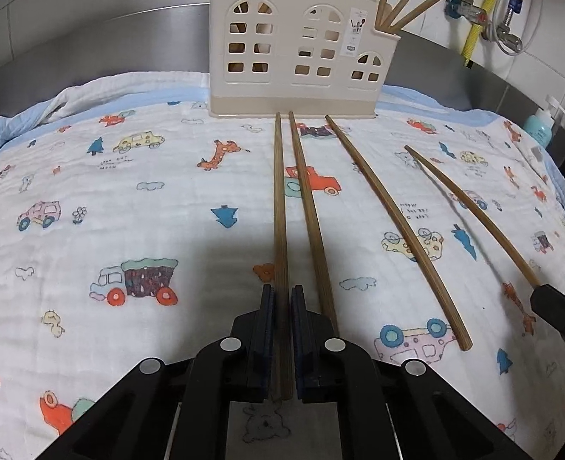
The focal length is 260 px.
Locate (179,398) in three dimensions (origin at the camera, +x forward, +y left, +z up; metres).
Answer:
(0.065, 0.032, -0.053)

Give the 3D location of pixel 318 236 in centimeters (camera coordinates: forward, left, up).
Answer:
(15.5, -2.1, -0.4)

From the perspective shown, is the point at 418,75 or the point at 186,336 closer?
the point at 186,336

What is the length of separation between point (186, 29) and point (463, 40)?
1.585 feet

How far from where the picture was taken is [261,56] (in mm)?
195

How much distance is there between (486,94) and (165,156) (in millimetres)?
629

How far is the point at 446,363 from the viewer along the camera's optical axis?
0.362ft

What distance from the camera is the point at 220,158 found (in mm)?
193

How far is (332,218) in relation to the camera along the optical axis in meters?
0.17

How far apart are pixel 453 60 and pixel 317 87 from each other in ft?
1.10

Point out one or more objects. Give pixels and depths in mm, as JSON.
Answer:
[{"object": "printed cloth", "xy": [68, 190], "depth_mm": 155}, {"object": "cream utensil holder", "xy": [302, 41], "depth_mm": 187}]

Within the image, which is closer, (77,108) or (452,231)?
(452,231)

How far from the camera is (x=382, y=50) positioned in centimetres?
20.8

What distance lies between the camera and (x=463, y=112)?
402mm

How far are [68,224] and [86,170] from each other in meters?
0.06

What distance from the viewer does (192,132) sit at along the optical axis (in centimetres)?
21.4

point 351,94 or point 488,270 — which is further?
point 351,94

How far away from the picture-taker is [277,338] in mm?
115
